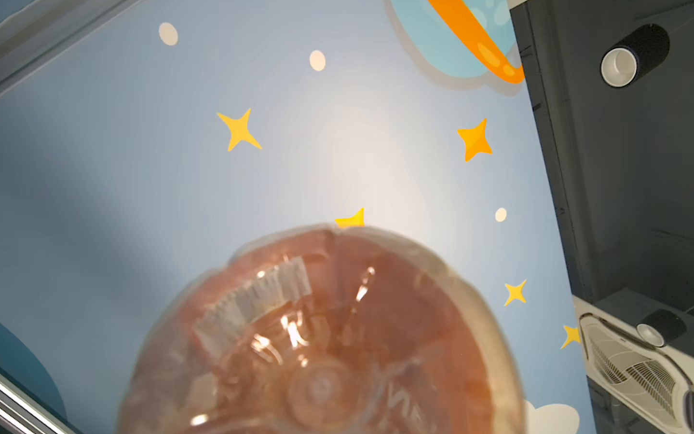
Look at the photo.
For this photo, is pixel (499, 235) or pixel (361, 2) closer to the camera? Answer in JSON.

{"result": "pixel (361, 2)"}

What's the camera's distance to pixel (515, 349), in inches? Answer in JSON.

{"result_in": 24.0}

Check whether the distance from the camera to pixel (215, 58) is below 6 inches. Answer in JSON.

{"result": false}

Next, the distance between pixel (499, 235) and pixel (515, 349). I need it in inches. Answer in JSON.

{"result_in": 9.2}

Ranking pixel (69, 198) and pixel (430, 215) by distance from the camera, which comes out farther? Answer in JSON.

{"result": "pixel (430, 215)"}

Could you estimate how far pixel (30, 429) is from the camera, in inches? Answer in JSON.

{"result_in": 15.4}

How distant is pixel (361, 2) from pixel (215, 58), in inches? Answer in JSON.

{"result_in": 7.0}

